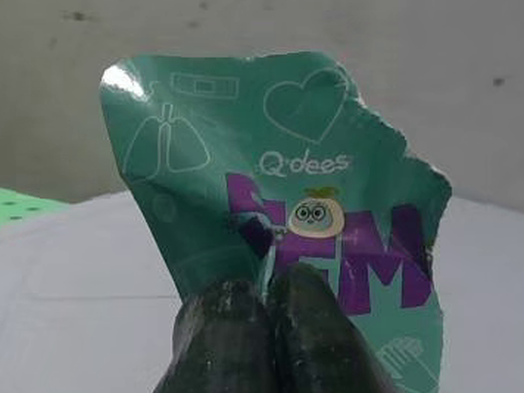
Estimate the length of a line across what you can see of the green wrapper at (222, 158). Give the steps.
Actual span ≈ 7.8 cm
Edge pixels: (100, 94), (432, 269)
Span in the image = √((432 − 100)² + (269 − 94)²) = 375 px
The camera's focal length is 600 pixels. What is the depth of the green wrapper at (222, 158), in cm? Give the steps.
Depth = focal length × actual span / span in the image = 600 × 7.8 / 375 = 12.5 cm
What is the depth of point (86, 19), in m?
0.851
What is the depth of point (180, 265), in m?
0.119
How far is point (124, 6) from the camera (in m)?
0.826
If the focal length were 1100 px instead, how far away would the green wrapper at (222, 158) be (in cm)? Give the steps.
Depth = focal length × actual span / span in the image = 1100 × 7.8 / 375 = 22.9 cm
